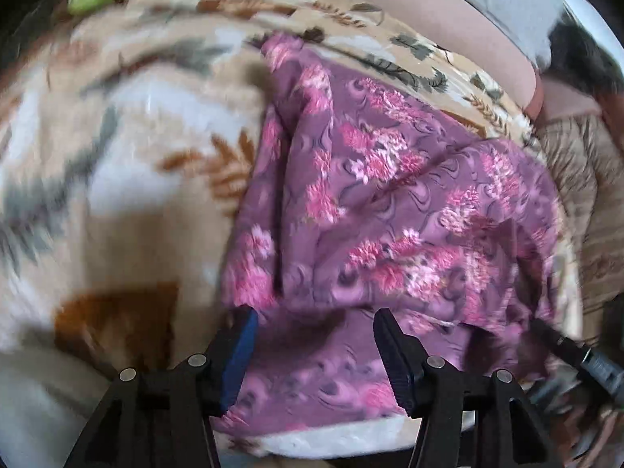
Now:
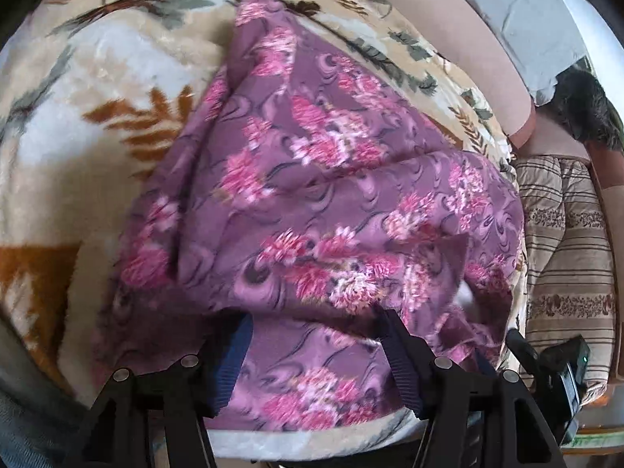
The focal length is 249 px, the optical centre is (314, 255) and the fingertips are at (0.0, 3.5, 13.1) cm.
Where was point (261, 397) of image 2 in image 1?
[361, 388]
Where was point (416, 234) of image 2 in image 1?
[469, 225]
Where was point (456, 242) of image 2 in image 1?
[503, 226]
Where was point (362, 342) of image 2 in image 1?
[439, 324]
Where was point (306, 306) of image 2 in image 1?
[390, 299]
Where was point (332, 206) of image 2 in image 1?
[397, 214]
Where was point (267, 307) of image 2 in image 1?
[360, 305]
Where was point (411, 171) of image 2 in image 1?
[450, 170]
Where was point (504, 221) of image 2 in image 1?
[538, 195]
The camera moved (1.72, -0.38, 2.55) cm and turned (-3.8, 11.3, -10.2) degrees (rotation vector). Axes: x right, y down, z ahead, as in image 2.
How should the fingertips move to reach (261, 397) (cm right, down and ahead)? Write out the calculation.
Match in image 1: (361, 388)
Lens distortion: too large to triangulate
Depth ~ 12.1 cm
Right of the camera ~ -3.0 cm
Down from the camera ~ 7.9 cm
From the fingertips = (right, down, depth) - fingertips = (-3.0, 7.9, 12.1) - (0.0, 3.5, 13.1) = (-3.0, 4.4, -1.0) cm
Between the fingers? no
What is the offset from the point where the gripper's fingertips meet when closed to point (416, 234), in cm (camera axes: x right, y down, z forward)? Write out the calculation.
Match in image 1: (469, 225)
Lens distortion: too large to triangulate
Depth ~ 16.1 cm
Right of the camera ~ 7.0 cm
Down from the camera ~ -1.4 cm
From the fingertips = (right, down, depth) - fingertips = (7.0, -1.4, 16.1) - (0.0, 3.5, 13.1) = (7.0, -4.9, 3.0) cm
Between the fingers? no
